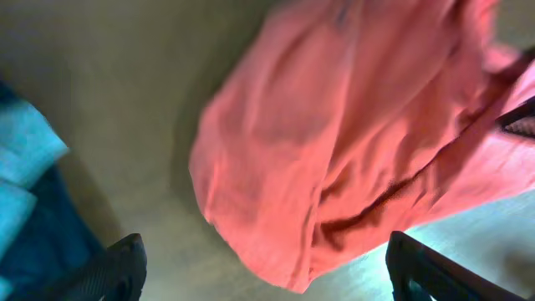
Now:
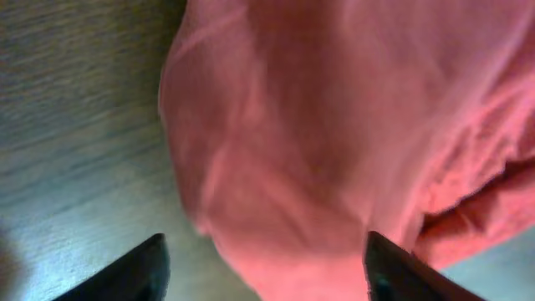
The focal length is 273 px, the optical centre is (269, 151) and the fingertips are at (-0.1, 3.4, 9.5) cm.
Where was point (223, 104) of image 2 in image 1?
[213, 164]
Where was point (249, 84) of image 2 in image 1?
[222, 156]
